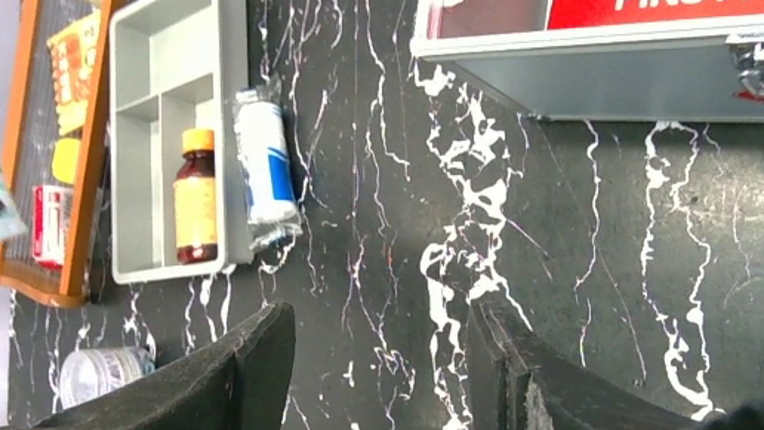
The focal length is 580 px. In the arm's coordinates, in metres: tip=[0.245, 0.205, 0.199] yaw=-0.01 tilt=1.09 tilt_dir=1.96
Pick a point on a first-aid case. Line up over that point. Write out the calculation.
First-aid case: pixel (609, 3)
Spot straight below the gripper: (600, 303)
Error right in the picture: about 0.020 m
Error up in the picture: about 0.139 m
Picture right, in the arm's axes = (cos(yaw), sin(yaw)) = (cos(-0.01), sin(-0.01)) = (1.000, -0.010)
Picture up, in the arm's axes = (-sin(yaw), cos(yaw)) = (0.010, 1.000)
Move = error right * picture right + error up * picture up = 0.020 * (1.000, -0.010) + 0.139 * (0.010, 1.000) = (0.021, 0.139) m
New position = tip + move = (0.245, 0.205) + (0.021, 0.139) = (0.266, 0.344) m
Length of the move = sqrt(0.021^2 + 0.139^2) = 0.141 m
Lined up before moving (within 0.02 m)? 0.141 >= 0.02, so no
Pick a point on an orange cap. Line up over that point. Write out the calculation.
Orange cap: pixel (197, 138)
Spot straight below the gripper: (600, 303)
Error right in the picture: about -0.281 m
Error up in the picture: about 0.119 m
Picture right, in the arm's axes = (cos(yaw), sin(yaw)) = (cos(-0.01), sin(-0.01)) = (1.000, -0.010)
Picture up, in the arm's axes = (-sin(yaw), cos(yaw)) = (0.010, 1.000)
Move = error right * picture right + error up * picture up = -0.281 * (1.000, -0.010) + 0.119 * (0.010, 1.000) = (-0.280, 0.122) m
New position = tip + move = (0.245, 0.205) + (-0.280, 0.122) = (-0.035, 0.327) m
Length of the move = sqrt((-0.280)^2 + 0.122^2) = 0.305 m
Lined up before moving (within 0.02 m)? 0.305 >= 0.02, so no
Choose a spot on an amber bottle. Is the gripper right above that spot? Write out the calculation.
Amber bottle: pixel (194, 189)
Spot straight below the gripper: (600, 303)
Error right in the picture: about -0.273 m
Error up in the picture: about 0.079 m
Picture right, in the arm's axes = (cos(yaw), sin(yaw)) = (cos(-0.01), sin(-0.01)) = (1.000, -0.010)
Picture up, in the arm's axes = (-sin(yaw), cos(yaw)) = (0.010, 1.000)
Move = error right * picture right + error up * picture up = -0.273 * (1.000, -0.010) + 0.079 * (0.010, 1.000) = (-0.272, 0.082) m
New position = tip + move = (0.245, 0.205) + (-0.272, 0.082) = (-0.027, 0.287) m
Length of the move = sqrt((-0.272)^2 + 0.082^2) = 0.284 m
Lined up (within 0.02 m)? 0.284 >= 0.02, so no
